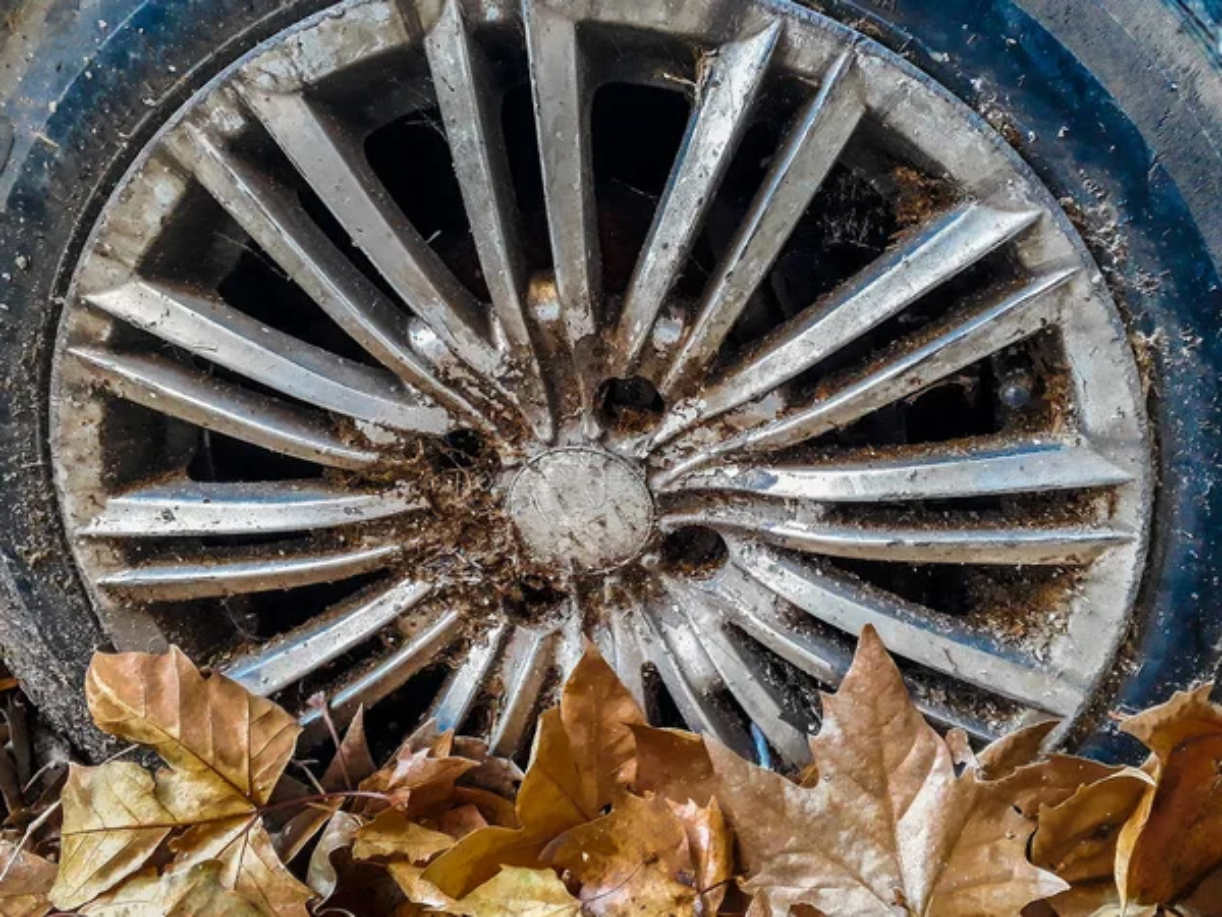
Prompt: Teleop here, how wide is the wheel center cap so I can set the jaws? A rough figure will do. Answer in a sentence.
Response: To fit around the wheel center cap, the fingers should spread 58 mm.

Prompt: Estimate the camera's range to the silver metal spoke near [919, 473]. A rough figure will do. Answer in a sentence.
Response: In this image, the depth of the silver metal spoke near [919, 473] is roughly 726 mm.

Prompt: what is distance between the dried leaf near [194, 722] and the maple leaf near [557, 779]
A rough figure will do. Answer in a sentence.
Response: Going straight from the dried leaf near [194, 722] to the maple leaf near [557, 779] covers 146 mm.

